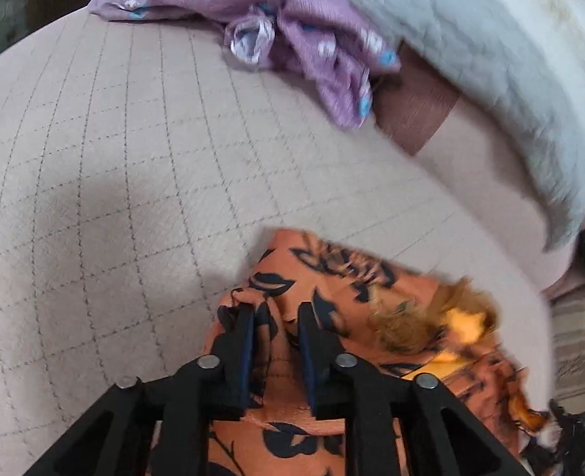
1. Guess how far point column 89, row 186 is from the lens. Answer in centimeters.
12.2 centimeters
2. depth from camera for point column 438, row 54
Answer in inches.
9.0 inches
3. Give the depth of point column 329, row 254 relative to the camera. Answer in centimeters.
17.7 centimeters
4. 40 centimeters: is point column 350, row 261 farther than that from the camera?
nope
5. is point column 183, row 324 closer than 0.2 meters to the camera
yep
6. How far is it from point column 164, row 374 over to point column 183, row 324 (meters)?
0.028 meters
